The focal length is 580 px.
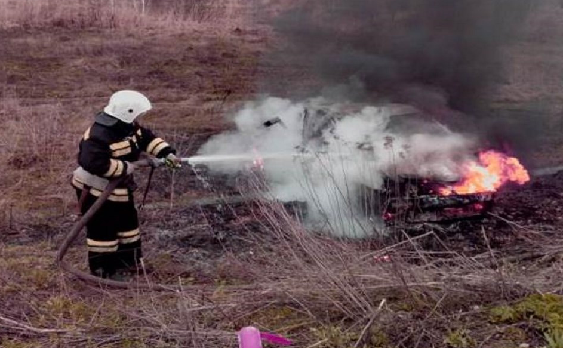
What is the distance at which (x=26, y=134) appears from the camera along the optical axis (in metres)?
9.07

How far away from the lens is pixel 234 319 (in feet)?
13.6

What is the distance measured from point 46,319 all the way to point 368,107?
16.4 feet

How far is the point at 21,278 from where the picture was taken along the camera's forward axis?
202 inches

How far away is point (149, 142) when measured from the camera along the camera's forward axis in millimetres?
5441

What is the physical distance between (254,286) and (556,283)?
2344mm

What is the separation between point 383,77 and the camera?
33.6ft

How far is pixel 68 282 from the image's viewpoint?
203 inches

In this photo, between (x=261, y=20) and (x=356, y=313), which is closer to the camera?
(x=356, y=313)

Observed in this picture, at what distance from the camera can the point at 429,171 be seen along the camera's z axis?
6.48 meters

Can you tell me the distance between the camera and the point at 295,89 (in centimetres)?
1264

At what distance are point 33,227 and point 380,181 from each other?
3.96m

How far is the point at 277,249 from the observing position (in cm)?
492

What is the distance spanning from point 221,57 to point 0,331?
1234 cm

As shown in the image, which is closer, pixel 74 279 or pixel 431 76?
pixel 74 279

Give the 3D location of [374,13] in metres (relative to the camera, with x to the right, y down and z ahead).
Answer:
(1.75, -3.02, 10.89)

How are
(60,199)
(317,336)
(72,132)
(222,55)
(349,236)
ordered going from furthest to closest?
(222,55) → (72,132) → (60,199) → (349,236) → (317,336)

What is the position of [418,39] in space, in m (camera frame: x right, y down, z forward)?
(2.45, -2.42, 10.33)

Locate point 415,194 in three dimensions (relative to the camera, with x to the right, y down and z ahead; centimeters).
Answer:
(141, 21, 604)

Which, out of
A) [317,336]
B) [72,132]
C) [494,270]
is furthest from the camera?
[72,132]

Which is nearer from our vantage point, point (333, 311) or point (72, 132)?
point (333, 311)

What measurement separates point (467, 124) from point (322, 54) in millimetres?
3953

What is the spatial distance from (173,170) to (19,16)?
1397 cm
